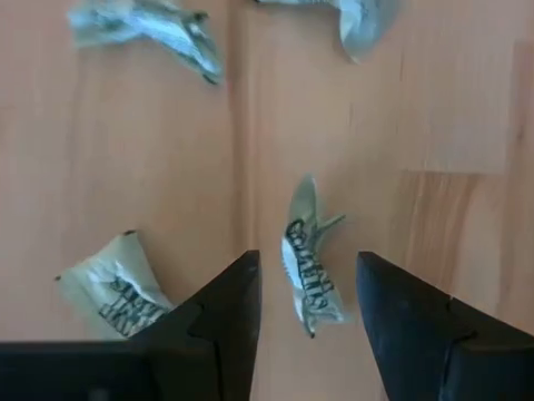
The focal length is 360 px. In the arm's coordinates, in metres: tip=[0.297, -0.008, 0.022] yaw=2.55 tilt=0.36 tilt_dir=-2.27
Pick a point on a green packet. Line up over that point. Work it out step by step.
Green packet: at (108, 21)
Going straight down, the gripper lands at: (306, 260)
Error right in the picture ≈ -0.064 m
Error up in the picture ≈ 0.077 m
Picture right, in the arm's axes = (cos(yaw), sin(yaw)) = (cos(2.55), sin(2.55)) = (-0.830, 0.558)
Picture up, in the arm's axes = (-sin(yaw), cos(yaw)) = (-0.558, -0.830)
Move = error right × picture right + error up × picture up = -0.064 × (-0.830, 0.558) + 0.077 × (-0.558, -0.830) = (0.010, -0.100) m
Target = tip + move = (0.297, -0.008) + (0.010, -0.100) = (0.307, -0.108) m
Length of the move = √(0.010² + (-0.100)²) = 0.100 m
Lined up to begin with (within 0.02 m)? 0.100 ≥ 0.02, so no
